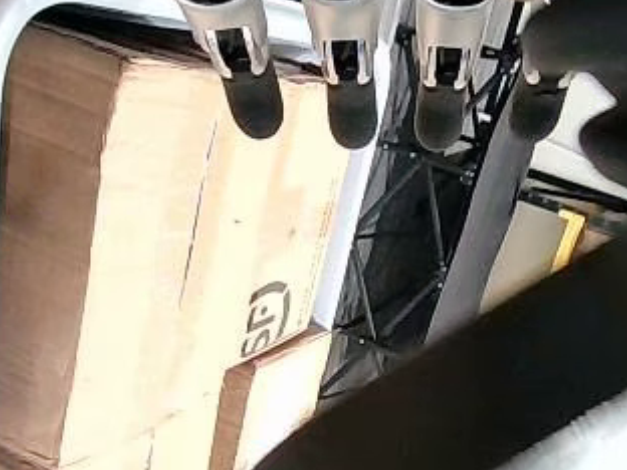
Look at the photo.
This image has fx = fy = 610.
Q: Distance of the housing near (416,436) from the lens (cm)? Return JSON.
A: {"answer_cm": 14.1}
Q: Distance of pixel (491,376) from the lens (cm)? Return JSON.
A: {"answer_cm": 13.7}
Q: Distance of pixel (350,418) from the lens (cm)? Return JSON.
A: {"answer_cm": 15.2}
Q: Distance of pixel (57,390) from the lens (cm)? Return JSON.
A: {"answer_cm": 36.0}
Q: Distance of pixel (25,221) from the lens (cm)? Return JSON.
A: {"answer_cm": 32.7}
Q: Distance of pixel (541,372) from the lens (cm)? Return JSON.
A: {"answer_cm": 13.1}
